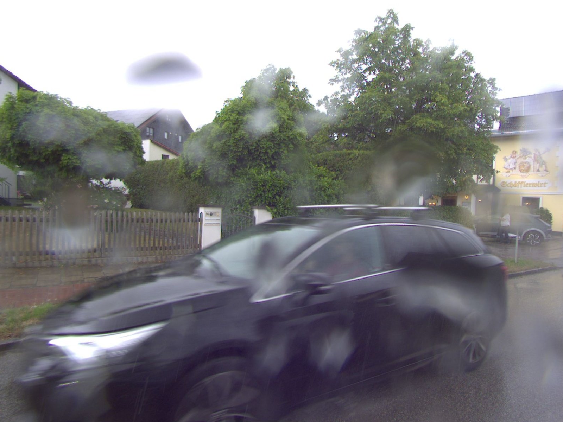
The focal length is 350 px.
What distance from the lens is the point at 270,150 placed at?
9.60 metres

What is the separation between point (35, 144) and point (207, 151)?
16.4 ft

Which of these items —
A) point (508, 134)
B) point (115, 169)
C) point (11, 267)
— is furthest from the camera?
point (508, 134)

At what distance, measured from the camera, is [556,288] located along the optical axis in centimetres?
2315

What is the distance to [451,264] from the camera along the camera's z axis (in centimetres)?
335

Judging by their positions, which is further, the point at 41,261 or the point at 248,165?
the point at 248,165

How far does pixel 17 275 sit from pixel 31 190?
90.6ft

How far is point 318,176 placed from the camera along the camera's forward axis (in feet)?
37.6

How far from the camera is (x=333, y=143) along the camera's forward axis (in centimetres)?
1669

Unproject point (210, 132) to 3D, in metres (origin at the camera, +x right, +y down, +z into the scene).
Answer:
(-1.93, -2.05, 9.40)

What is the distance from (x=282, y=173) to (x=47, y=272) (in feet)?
19.7

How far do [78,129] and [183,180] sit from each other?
956 cm

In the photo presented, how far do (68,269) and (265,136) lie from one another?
5506mm

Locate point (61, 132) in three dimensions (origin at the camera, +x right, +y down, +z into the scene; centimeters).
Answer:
(-626, -213, 977)

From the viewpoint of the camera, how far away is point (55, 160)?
10.7 meters

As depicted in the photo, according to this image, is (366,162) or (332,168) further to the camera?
(332,168)

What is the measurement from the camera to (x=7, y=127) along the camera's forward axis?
9659 mm

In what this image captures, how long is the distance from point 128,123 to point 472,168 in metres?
12.9

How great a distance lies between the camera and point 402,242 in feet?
11.4

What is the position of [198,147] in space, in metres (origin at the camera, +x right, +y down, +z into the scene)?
(-2.30, -1.69, 9.54)

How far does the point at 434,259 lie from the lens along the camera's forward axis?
361 centimetres

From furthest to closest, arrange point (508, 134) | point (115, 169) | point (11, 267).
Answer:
point (508, 134) > point (115, 169) > point (11, 267)

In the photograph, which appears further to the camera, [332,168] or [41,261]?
[332,168]
